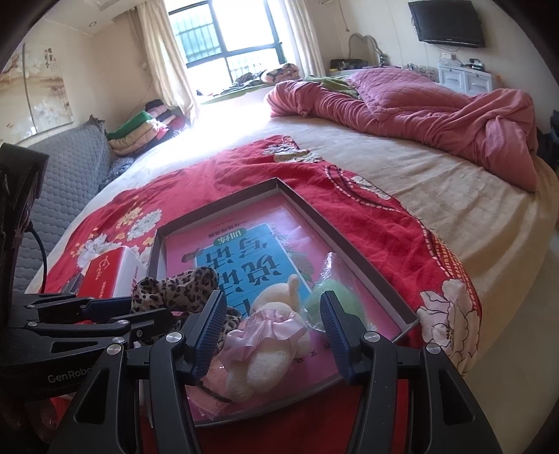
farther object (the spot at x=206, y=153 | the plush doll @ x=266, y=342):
spot at x=206, y=153
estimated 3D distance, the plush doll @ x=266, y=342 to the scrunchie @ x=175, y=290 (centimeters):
10
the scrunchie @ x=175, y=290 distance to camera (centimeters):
16
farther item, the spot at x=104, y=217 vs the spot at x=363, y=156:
spot at x=104, y=217
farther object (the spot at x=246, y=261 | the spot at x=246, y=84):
spot at x=246, y=84
